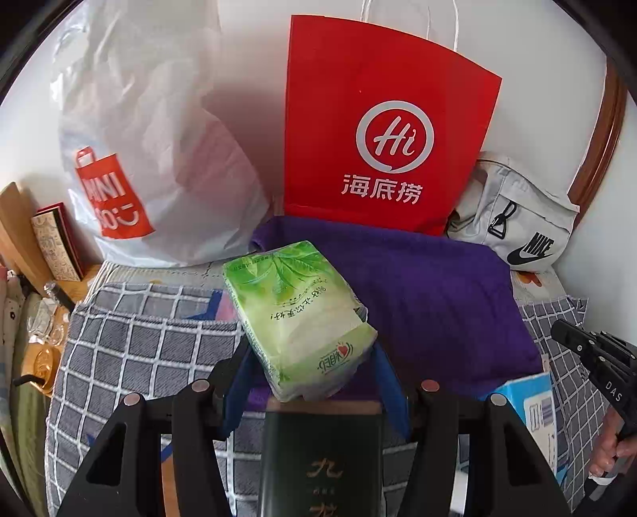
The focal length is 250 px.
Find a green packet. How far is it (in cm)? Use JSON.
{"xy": [306, 327], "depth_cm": 10.2}
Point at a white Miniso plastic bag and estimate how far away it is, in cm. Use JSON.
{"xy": [164, 189], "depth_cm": 15.8}
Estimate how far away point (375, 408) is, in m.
0.144
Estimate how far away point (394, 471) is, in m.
0.157
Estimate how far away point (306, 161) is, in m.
0.240
